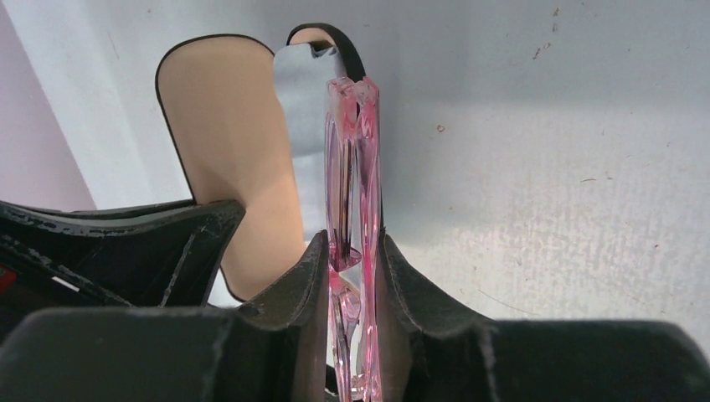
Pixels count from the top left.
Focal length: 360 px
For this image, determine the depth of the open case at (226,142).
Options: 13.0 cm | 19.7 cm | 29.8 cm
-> 19.7 cm
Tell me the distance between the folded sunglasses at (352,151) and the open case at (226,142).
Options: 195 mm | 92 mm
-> 92 mm
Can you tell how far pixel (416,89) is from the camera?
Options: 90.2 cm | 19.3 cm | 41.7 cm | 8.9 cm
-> 19.3 cm
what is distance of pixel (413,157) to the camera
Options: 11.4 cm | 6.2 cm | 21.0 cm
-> 21.0 cm
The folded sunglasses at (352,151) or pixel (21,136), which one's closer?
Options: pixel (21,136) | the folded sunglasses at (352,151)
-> the folded sunglasses at (352,151)
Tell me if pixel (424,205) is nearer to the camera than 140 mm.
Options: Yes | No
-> No
